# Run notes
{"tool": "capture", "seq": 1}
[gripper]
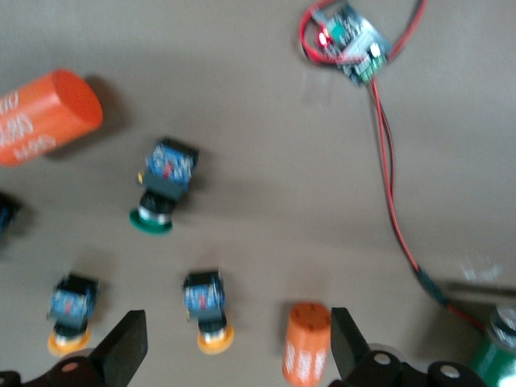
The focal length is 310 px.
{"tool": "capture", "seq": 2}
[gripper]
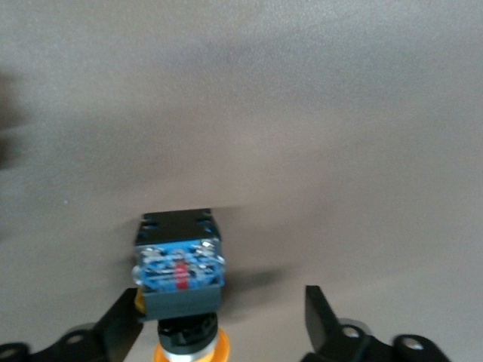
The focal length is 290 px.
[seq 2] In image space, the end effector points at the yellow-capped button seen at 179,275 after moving up.
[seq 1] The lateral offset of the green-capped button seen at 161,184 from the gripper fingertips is 7.0 centimetres to the left.
